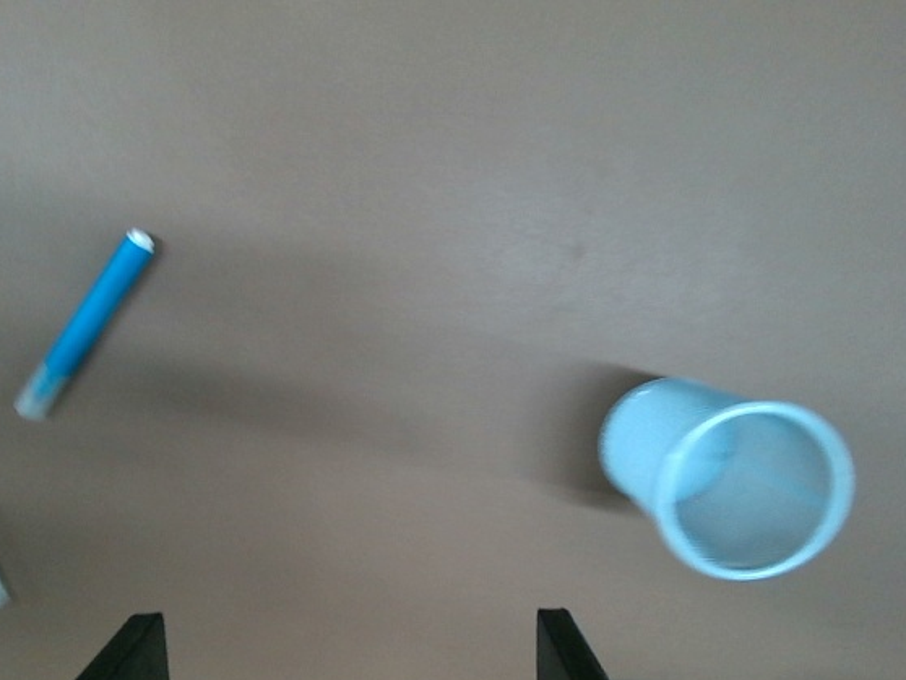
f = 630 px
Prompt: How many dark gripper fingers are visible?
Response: Two gripper fingers

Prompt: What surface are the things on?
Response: They are on a plain, smooth greyish-brown surface.

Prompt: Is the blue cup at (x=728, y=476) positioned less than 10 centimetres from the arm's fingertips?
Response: no

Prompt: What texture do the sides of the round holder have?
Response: Mesh

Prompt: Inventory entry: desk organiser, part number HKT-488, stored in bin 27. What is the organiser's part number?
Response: The part number is HKT-488.

